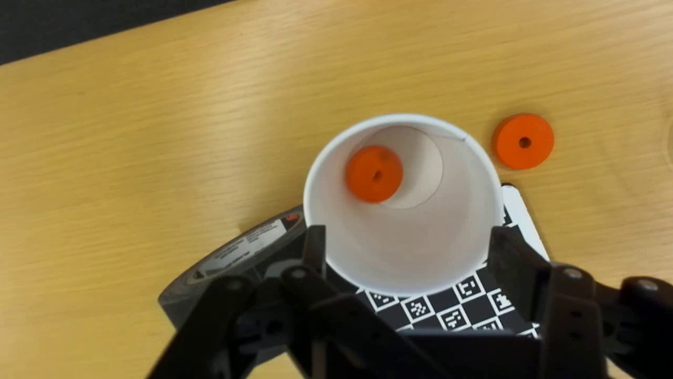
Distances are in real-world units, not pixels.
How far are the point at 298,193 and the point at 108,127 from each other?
0.160 meters

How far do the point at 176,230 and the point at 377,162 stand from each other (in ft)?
0.596

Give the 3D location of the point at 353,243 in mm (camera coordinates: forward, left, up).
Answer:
(206, -8, -27)

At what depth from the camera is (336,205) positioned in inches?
8.39

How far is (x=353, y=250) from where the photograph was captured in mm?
200

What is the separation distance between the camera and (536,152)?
9.86 inches

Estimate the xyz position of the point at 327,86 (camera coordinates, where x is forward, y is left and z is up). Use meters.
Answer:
(0.270, 0.008, 0.074)

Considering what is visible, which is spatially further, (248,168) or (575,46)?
(248,168)

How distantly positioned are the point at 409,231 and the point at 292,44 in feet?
0.492

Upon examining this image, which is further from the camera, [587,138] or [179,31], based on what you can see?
[179,31]

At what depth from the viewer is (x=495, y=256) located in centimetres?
15.8

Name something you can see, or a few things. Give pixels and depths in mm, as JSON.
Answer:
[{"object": "orange disc", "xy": [368, 184], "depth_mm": 247}]

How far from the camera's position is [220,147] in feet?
0.965

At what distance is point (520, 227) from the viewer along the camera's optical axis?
0.881ft

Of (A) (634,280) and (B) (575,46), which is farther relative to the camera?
(B) (575,46)

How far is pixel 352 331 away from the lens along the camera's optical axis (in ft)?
0.287

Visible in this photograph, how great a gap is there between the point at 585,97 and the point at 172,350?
270mm

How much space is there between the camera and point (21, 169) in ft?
1.074
